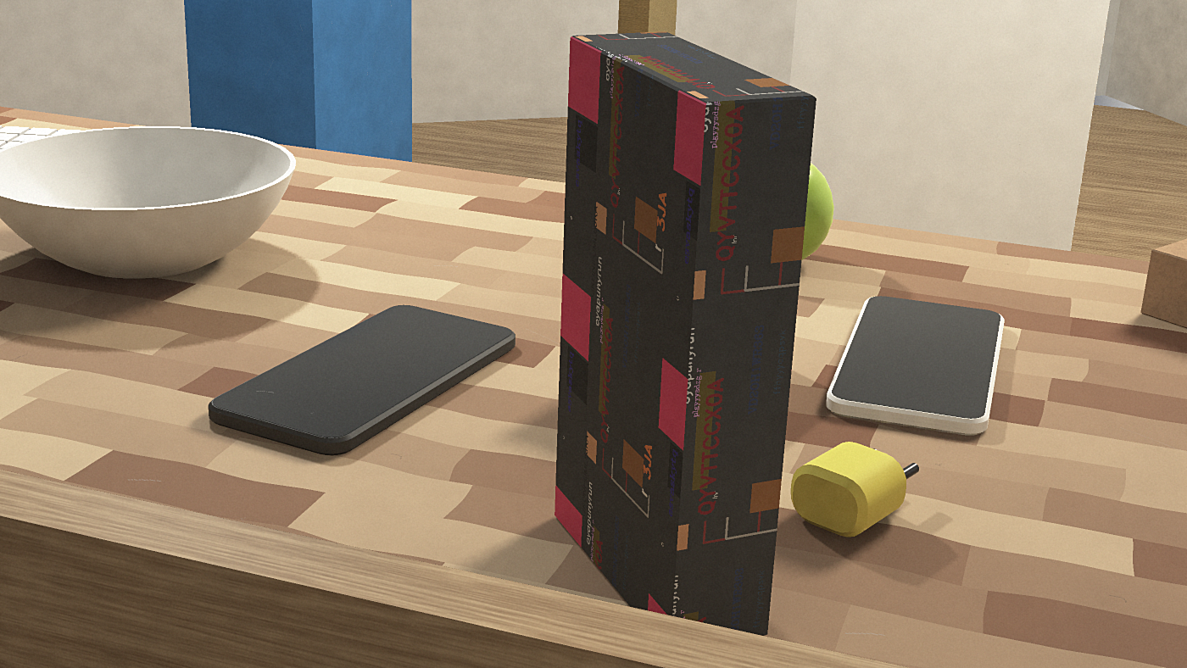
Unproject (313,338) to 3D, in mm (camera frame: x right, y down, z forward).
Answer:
(-139, 2, 776)

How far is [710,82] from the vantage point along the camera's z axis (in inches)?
18.93

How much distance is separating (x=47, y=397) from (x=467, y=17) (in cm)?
389.7

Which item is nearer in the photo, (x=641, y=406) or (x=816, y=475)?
(x=641, y=406)

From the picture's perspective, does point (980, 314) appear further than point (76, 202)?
No

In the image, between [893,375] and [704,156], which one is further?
[893,375]

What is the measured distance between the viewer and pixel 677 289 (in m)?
0.487

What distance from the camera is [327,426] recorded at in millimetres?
662

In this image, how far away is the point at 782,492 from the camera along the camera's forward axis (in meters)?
0.640

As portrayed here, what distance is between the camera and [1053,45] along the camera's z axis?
2.663 m

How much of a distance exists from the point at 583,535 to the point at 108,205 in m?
0.461

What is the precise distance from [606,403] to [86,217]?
0.360 meters

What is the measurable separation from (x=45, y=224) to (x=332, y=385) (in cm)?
20.3

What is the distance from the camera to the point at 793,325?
0.496 metres

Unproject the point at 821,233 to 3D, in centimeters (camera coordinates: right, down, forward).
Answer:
(12.8, -5.7, 88.4)

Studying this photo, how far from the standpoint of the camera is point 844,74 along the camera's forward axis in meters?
2.799

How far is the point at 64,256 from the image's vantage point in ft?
2.689
